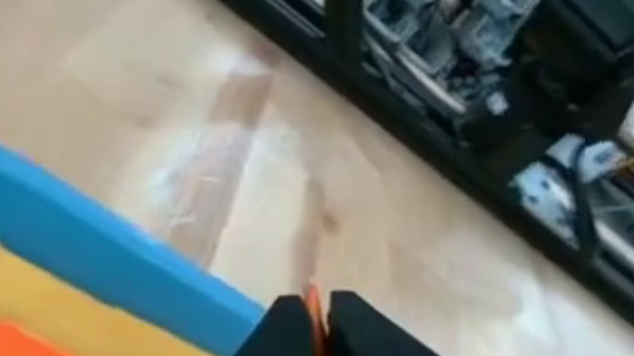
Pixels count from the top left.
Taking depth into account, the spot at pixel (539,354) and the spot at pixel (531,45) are two hundred ten millimetres apart.
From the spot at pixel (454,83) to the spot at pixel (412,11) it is two hundred sixty-three millimetres.
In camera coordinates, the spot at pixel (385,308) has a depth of three hundred eleven millimetres.
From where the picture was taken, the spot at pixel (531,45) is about four hundred seventy millimetres away.
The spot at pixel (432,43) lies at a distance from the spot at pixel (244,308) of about one thousand nine hundred fourteen millimetres.
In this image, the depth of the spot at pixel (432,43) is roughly two thousand thirty-two millimetres.
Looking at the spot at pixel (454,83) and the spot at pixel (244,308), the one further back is the spot at pixel (454,83).
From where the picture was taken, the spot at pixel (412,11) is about one thousand nine hundred sixty-three millimetres away.
